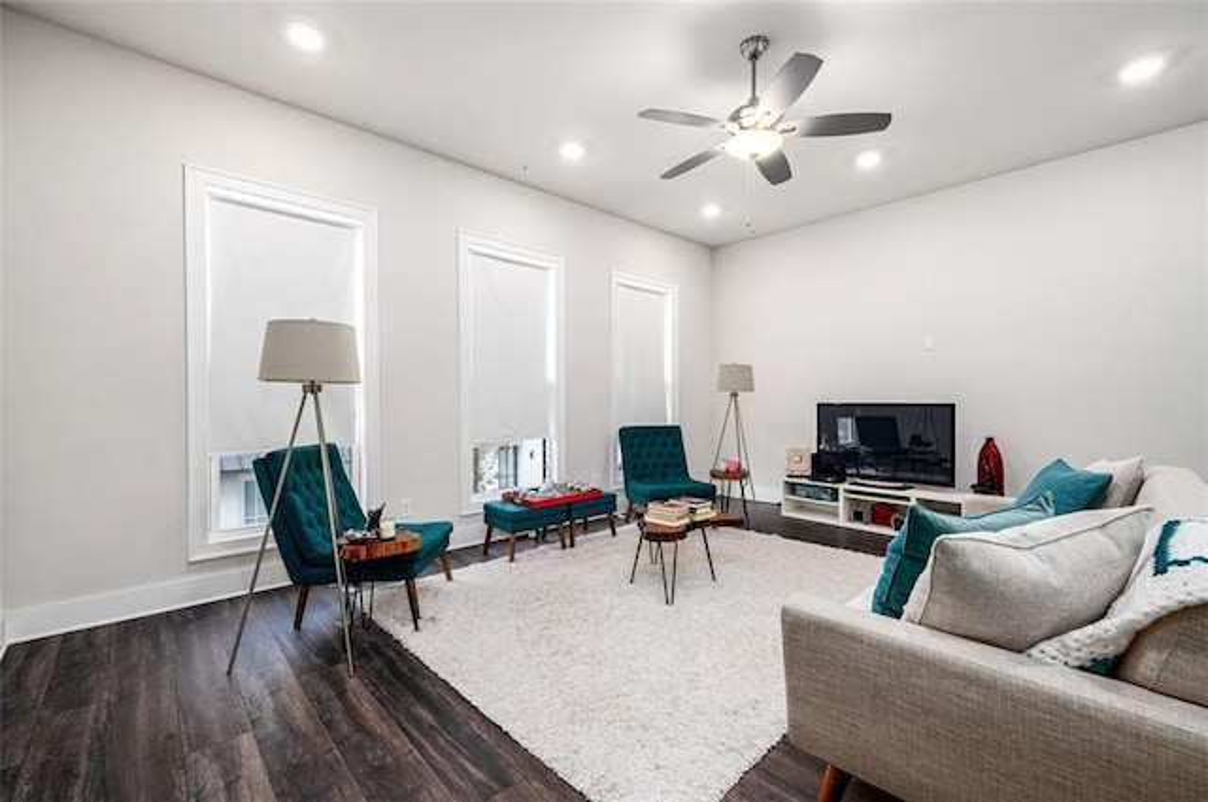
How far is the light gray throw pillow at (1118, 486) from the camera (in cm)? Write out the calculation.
Edges: (1086, 468), (1145, 468)
Actual size ≈ 26.2 cm
Size in the image = 1145 - 1086 = 59 px
Focal length ≈ 510 px
Depth = focal length × actual size / size in the image = 510 × 26.2 / 59 = 226.5 cm
